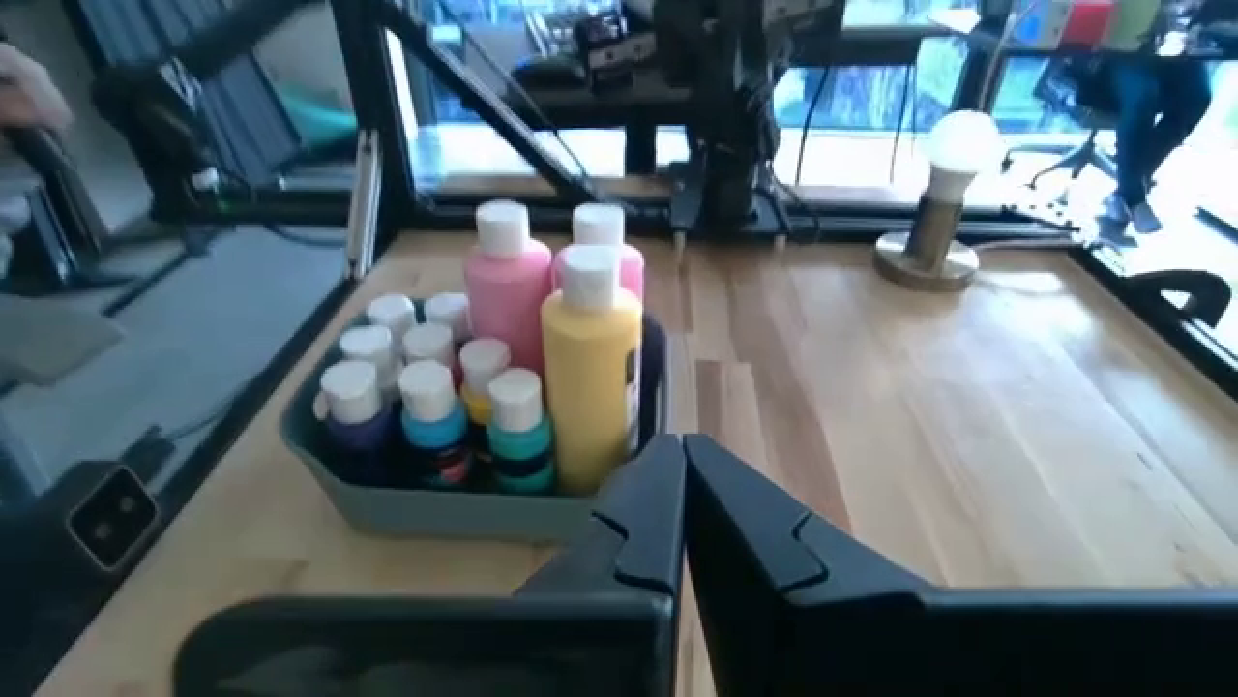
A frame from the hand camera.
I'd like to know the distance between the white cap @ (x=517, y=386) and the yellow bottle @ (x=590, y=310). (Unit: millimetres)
59 millimetres

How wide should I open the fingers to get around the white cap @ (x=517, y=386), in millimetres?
24 millimetres

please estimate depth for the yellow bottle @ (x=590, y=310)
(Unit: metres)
0.294 metres

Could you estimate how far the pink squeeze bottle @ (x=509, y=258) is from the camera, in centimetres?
33.8 centimetres

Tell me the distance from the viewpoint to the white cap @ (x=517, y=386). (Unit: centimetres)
31.9 centimetres

